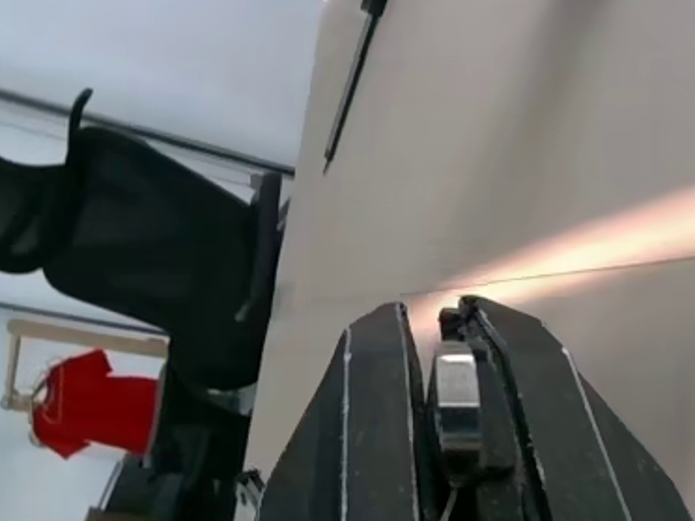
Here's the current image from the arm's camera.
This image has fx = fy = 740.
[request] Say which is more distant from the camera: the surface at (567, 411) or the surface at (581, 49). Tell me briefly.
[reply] That would be the surface at (581, 49).
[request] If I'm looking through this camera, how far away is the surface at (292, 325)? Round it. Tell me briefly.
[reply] Close to 72 centimeters.
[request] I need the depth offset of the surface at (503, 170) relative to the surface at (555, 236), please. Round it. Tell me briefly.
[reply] 6 centimeters more distance.
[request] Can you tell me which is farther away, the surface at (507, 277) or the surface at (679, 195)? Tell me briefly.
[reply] Farther: the surface at (507, 277)
